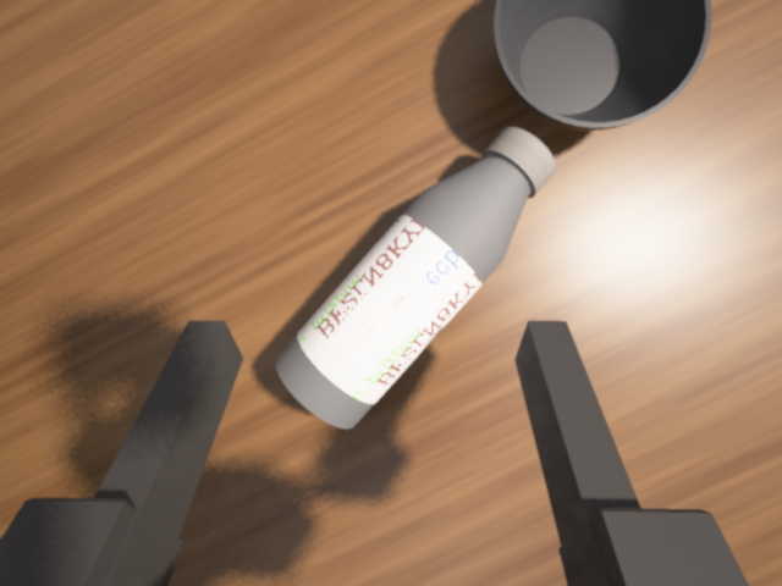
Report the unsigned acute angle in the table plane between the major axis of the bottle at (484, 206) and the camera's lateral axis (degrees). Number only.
48
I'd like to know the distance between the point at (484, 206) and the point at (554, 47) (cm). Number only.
10.4
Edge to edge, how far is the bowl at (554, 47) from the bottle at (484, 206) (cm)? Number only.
1.0
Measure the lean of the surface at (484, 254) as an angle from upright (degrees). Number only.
52
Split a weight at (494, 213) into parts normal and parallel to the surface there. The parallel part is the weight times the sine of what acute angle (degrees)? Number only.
27
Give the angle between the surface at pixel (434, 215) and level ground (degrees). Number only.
29
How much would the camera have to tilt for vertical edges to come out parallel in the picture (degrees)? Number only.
87
